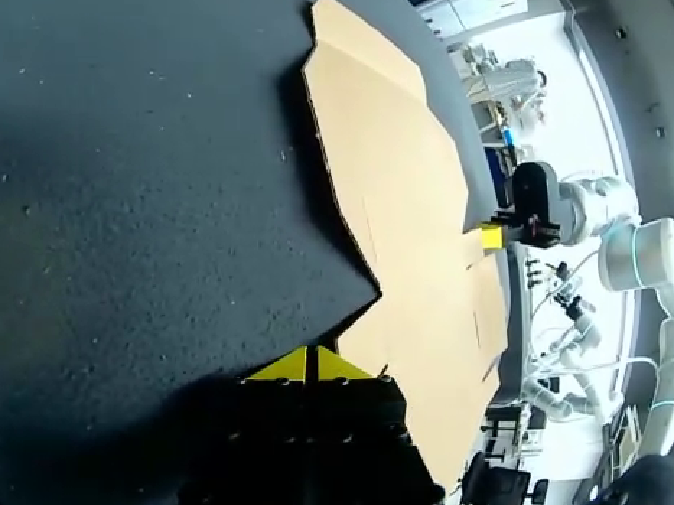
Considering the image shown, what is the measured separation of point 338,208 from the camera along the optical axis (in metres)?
0.128

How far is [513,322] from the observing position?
44.12 inches

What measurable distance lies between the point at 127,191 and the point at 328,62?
0.417 ft

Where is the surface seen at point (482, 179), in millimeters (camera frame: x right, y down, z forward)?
(272, -131, 507)

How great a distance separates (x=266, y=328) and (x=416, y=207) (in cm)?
14.4

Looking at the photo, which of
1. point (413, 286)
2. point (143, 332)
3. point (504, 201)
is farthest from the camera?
point (504, 201)

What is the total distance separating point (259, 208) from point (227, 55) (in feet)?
0.198

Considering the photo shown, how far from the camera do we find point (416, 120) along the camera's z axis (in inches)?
9.27

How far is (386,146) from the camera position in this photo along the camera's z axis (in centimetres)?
17.8

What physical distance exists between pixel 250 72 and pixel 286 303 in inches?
3.43

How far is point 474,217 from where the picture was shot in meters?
0.370

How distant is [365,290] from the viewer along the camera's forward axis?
13.8 centimetres

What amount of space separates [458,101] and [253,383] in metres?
0.574

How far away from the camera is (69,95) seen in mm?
47

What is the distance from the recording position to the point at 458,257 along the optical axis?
0.261 meters

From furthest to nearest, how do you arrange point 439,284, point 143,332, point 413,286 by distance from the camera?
point 439,284 > point 413,286 > point 143,332

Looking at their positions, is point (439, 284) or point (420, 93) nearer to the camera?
point (439, 284)

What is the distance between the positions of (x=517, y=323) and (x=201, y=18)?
1.378 meters

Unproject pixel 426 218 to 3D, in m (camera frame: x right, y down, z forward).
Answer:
(0.065, -0.024, 0.213)

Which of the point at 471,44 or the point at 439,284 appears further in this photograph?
the point at 471,44

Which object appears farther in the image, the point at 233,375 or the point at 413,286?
the point at 413,286

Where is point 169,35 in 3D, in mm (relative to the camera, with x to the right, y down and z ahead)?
(-54, -72, 70)

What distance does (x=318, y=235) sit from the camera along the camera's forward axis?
0.118 metres
